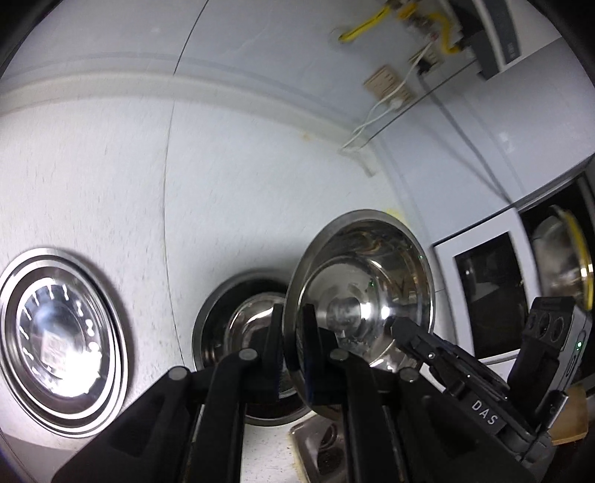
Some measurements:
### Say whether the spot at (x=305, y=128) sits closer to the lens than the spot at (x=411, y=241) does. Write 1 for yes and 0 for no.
0

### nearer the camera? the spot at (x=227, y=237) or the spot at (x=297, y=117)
the spot at (x=227, y=237)

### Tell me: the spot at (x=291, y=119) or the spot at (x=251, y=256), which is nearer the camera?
the spot at (x=251, y=256)

